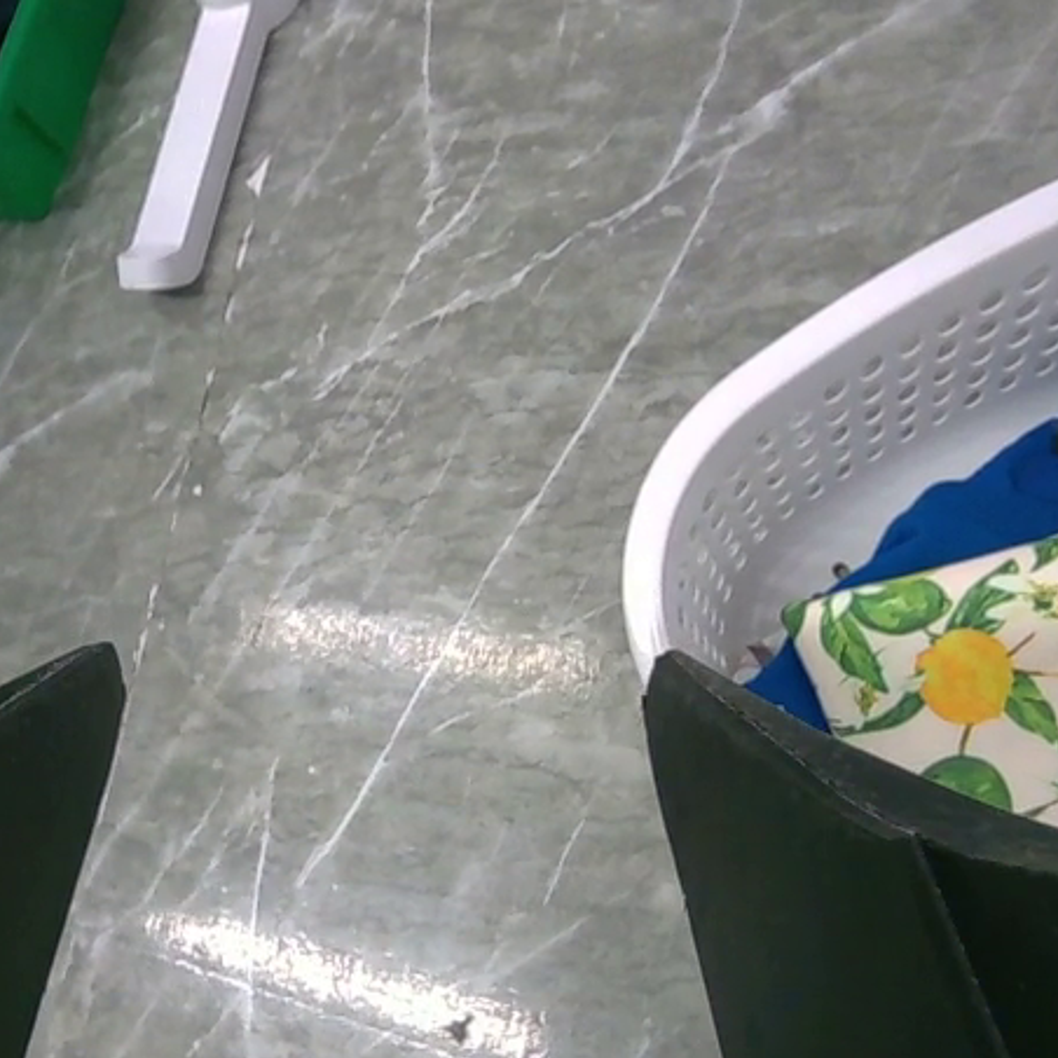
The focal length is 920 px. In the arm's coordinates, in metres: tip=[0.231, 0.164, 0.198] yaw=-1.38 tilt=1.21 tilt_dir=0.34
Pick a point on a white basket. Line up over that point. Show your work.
White basket: at (965, 345)
Going straight down, the gripper lands at: (605, 764)
Offset right in the picture: about 0.120 m
Offset up in the picture: about 0.108 m
Picture right, in the arm's axes = (cos(yaw), sin(yaw)) = (cos(-1.38), sin(-1.38)) = (0.190, -0.982)
Picture up, in the arm's axes = (-sin(yaw), cos(yaw)) = (0.982, 0.190)
Move = offset right * picture right + offset up * picture up = 0.120 * (0.190, -0.982) + 0.108 * (0.982, 0.190) = (0.129, -0.097) m
New position = tip + move = (0.231, 0.164) + (0.129, -0.097) = (0.360, 0.067) m
Distance to move = sqrt(0.129^2 + (-0.097)^2) = 0.161 m
Lined up already (within 0.02 m)? 0.161 >= 0.02, so no
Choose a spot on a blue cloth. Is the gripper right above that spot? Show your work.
Blue cloth: at (1028, 497)
Going straight down, the gripper lands at: (605, 764)
Offset right in the picture: about 0.133 m
Offset up in the picture: about 0.069 m
Picture right, in the arm's axes = (cos(yaw), sin(yaw)) = (cos(-1.38), sin(-1.38)) = (0.190, -0.982)
Picture up, in the arm's axes = (-sin(yaw), cos(yaw)) = (0.982, 0.190)
Move = offset right * picture right + offset up * picture up = 0.133 * (0.190, -0.982) + 0.069 * (0.982, 0.190) = (0.093, -0.117) m
New position = tip + move = (0.231, 0.164) + (0.093, -0.117) = (0.324, 0.047) m
Distance to move = sqrt(0.093^2 + (-0.117)^2) = 0.149 m
Lined up (within 0.02 m)? 0.149 >= 0.02, so no
